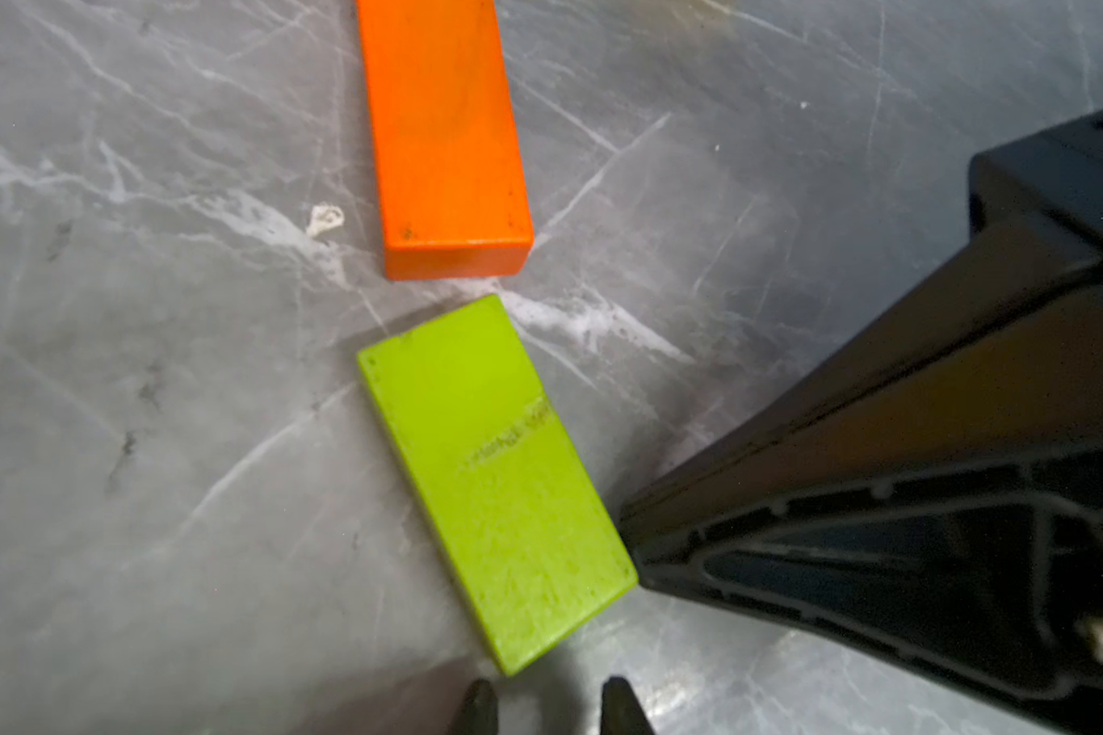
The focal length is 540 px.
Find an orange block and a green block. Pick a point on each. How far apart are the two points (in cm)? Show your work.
Orange block: at (440, 94), depth ≈ 11.0 cm
Green block: at (498, 478), depth ≈ 9.8 cm
Gap across the image ≈ 7.2 cm
Depth gap = 11.0 - 9.8 = 1.2 cm
Total distance = √(gap across the image² + depth gap²) = √(7.2² + 1.2²) = 7.3 cm
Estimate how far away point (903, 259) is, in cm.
15.5
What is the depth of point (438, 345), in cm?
10.1
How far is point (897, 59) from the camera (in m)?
0.174
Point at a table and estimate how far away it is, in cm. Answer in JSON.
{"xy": [46, 514], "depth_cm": 8.9}
